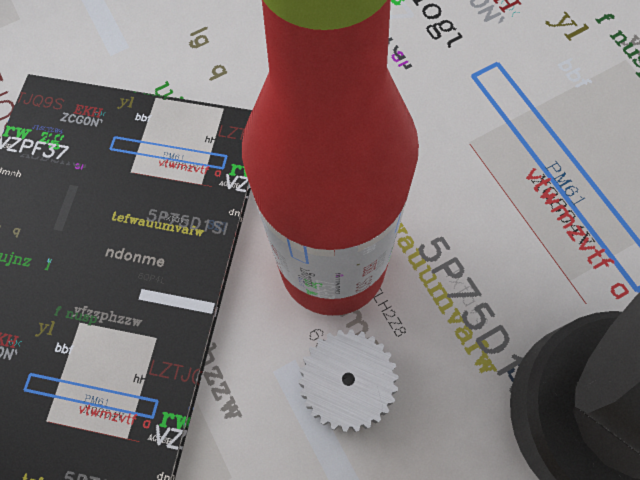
farther from camera (the spot at (402, 190) vs the spot at (111, 417)) ... The spot at (111, 417)
which nearer the spot at (613, 317) or the spot at (416, 196) ... The spot at (613, 317)
est. distance the spot at (613, 317) to the gear at (349, 364) ... 12.9 cm
the gear at (349, 364) camera depth ... 28.3 cm
the spot at (65, 204) depth value ... 33.1 cm
viewer distance to the spot at (22, 368) ... 30.1 cm
camera range to the spot at (41, 385) ... 29.7 cm
